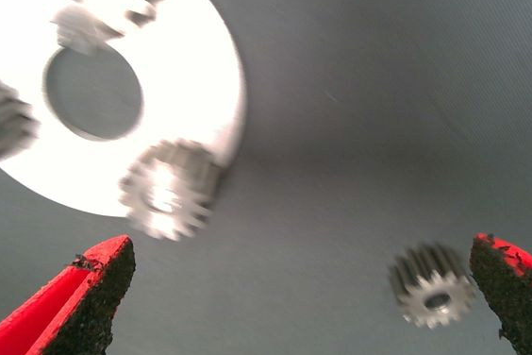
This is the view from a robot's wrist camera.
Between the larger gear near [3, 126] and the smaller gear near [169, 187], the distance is 8.5 cm.
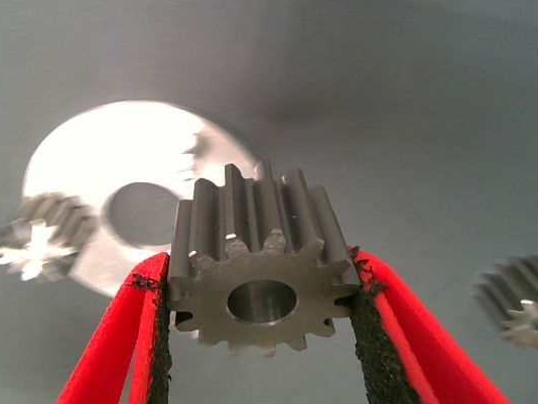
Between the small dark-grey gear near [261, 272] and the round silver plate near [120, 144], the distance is 13.6 cm.
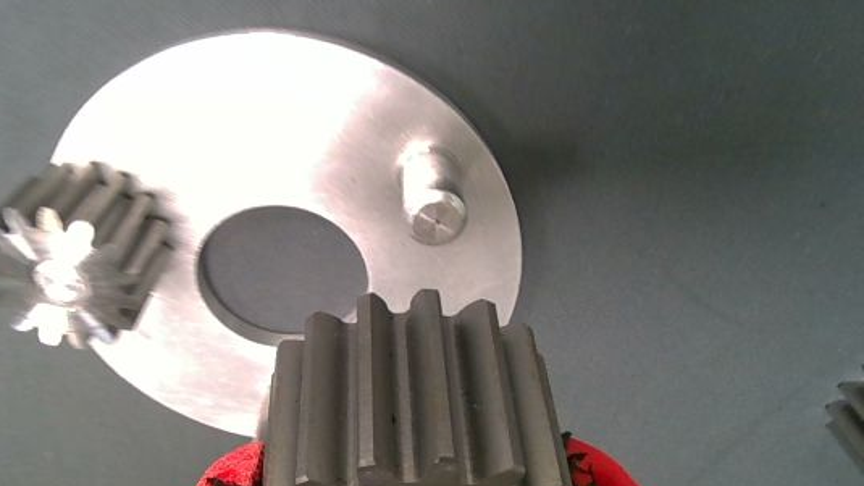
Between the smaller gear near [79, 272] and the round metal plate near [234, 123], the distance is 5.2 cm.
